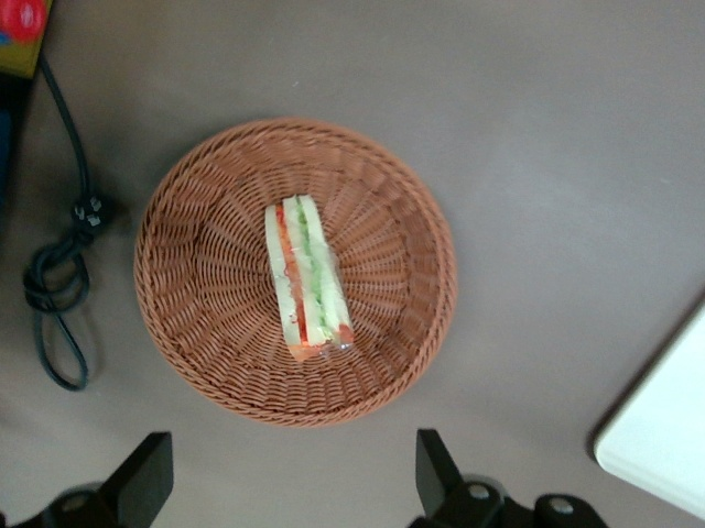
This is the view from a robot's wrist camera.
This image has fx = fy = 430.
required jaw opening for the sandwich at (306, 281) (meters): 0.058
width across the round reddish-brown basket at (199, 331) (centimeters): 29.6
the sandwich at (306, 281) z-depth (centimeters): 37.7
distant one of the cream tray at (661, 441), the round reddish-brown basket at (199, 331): cream tray
